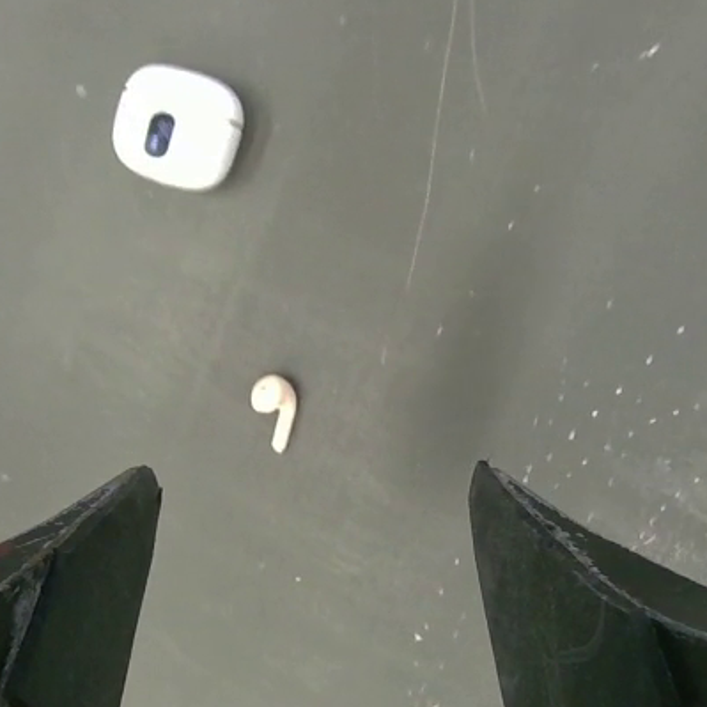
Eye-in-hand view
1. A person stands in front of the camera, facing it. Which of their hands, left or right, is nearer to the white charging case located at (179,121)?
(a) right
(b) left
(a)
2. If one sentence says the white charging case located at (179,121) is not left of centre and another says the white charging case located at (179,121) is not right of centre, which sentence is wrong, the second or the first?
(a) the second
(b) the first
(b)
